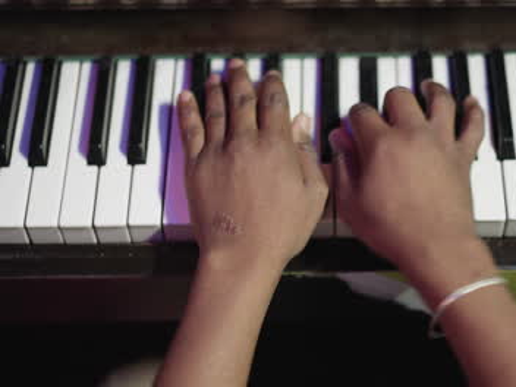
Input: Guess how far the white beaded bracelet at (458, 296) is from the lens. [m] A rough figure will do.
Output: 0.69 metres
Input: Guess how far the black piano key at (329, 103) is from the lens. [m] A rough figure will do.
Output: 0.77 metres
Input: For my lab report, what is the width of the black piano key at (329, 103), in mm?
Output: 13 millimetres
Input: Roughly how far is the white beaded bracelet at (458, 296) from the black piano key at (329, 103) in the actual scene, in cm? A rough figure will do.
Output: 18 centimetres
